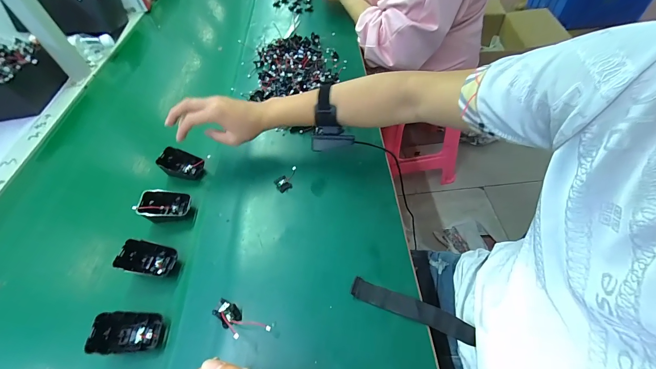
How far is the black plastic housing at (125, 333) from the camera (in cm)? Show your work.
Edges: (89, 334), (166, 334)
True size ≈ 9.1 cm
Size in pixels = 166 - 89 = 77 px
Focal length ≈ 290 px
Distance from the camera = focal length × true size / size in pixels = 290 × 9.1 / 77 = 34.3 cm
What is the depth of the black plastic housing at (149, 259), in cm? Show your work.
Edges: (115, 256), (178, 269)
True size ≈ 8.8 cm
Size in pixels = √((178 - 115)² + (269 - 256)²) = 64 px
Distance from the camera = focal length × true size / size in pixels = 290 × 8.8 / 64 = 39.9 cm
